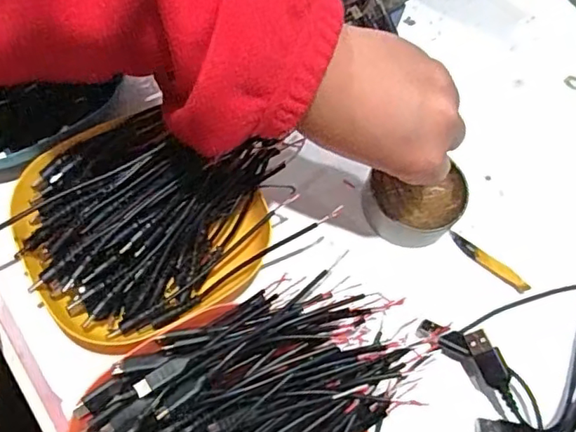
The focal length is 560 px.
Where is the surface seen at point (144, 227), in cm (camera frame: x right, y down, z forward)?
(-8.4, 0.7, 32.8)

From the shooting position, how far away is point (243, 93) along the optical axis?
251mm

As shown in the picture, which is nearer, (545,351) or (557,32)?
(545,351)

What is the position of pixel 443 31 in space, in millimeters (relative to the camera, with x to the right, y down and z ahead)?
(124, -148, 460)

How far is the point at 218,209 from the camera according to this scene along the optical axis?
0.341m

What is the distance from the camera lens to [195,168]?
342 millimetres

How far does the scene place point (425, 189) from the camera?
379 mm

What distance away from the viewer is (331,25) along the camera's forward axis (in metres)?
0.259

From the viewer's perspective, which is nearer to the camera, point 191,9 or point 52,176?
point 191,9

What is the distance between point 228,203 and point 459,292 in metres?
0.159

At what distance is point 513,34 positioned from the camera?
466 mm

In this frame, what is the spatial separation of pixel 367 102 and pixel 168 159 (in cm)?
13.4

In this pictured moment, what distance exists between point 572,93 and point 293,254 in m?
0.259

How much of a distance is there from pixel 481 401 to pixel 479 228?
112mm

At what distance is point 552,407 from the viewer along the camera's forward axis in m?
0.336

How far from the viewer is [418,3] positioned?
469mm

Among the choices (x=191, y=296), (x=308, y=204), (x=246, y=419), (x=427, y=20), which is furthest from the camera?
(x=427, y=20)

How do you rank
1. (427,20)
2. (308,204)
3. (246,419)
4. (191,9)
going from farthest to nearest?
1. (427,20)
2. (308,204)
3. (246,419)
4. (191,9)

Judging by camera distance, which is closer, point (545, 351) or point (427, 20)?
point (545, 351)

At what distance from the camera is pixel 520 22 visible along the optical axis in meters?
0.472

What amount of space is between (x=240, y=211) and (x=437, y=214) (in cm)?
12.7

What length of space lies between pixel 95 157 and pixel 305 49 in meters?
0.168

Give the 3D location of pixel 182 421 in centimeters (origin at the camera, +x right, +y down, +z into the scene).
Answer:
(-5.3, 10.4, 28.3)
